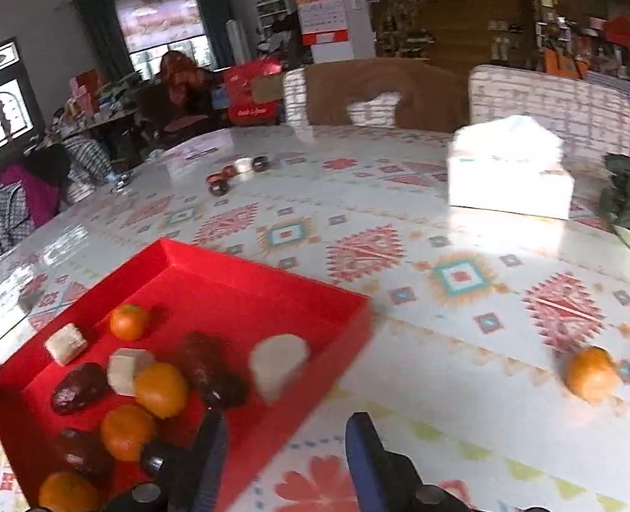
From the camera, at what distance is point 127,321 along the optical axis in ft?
0.88

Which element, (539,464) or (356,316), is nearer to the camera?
(539,464)

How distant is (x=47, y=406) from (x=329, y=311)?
0.775ft

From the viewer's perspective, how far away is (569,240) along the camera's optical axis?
32.2 centimetres

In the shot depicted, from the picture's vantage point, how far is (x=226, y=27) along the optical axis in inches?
224.26

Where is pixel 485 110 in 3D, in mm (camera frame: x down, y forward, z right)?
(-354, 781, 398)

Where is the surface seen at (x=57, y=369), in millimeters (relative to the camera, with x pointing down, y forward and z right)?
(91, 263, -225)

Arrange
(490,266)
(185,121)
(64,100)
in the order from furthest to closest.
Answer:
(64,100) → (185,121) → (490,266)

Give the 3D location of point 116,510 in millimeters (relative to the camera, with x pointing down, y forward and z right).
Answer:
(50, 55, -40)

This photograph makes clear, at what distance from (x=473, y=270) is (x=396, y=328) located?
9.7 centimetres

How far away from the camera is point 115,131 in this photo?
3393mm

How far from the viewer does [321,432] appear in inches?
7.70

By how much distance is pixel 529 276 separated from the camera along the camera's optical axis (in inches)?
11.20

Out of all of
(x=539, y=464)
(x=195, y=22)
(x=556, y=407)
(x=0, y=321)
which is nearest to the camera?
(x=539, y=464)

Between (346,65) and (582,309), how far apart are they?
859mm

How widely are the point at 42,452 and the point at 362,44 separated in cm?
283.6

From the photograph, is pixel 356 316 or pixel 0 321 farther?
pixel 0 321

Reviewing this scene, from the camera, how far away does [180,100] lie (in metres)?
3.28

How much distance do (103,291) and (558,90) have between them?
3.071 ft

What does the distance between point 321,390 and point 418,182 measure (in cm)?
33.8

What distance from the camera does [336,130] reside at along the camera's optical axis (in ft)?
2.42

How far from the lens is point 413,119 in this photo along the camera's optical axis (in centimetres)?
86.3

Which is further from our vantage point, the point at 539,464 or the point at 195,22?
the point at 195,22
